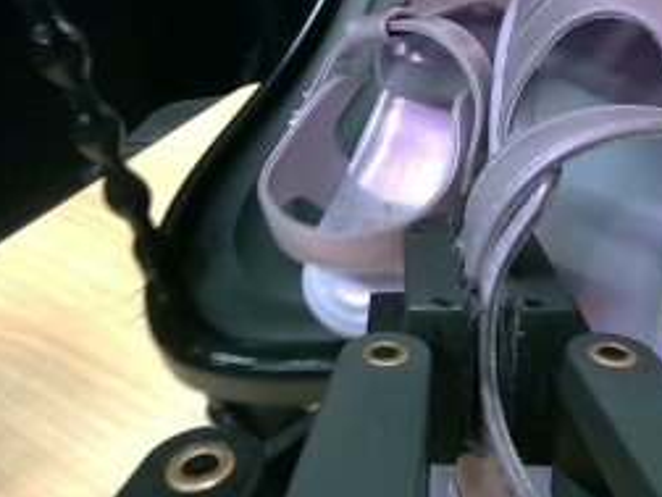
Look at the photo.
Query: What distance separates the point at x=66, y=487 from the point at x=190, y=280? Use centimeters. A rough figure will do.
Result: Estimated: 14 cm.
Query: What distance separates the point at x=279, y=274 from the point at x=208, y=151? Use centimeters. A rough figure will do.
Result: Estimated: 7 cm.
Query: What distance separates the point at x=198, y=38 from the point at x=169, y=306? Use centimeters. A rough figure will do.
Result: Estimated: 168 cm.
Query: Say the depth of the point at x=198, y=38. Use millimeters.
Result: It's about 1756 mm away.
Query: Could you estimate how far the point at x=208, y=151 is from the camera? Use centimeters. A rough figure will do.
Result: That's 27 cm.
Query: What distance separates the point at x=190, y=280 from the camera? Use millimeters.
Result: Roughly 254 mm from the viewpoint.
